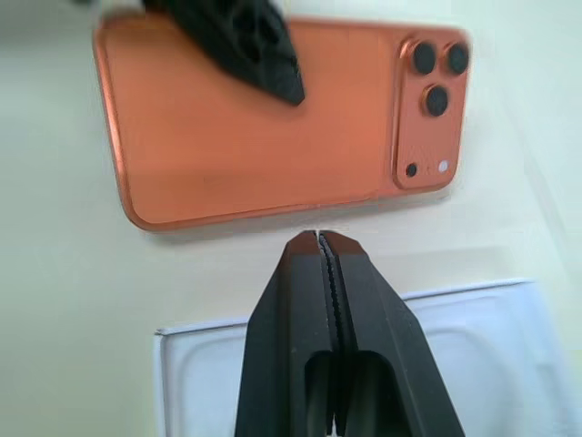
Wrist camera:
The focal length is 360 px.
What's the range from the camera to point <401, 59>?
about 159 mm
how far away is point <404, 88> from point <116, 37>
about 119 mm
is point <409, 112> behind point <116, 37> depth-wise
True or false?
true
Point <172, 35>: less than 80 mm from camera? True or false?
false
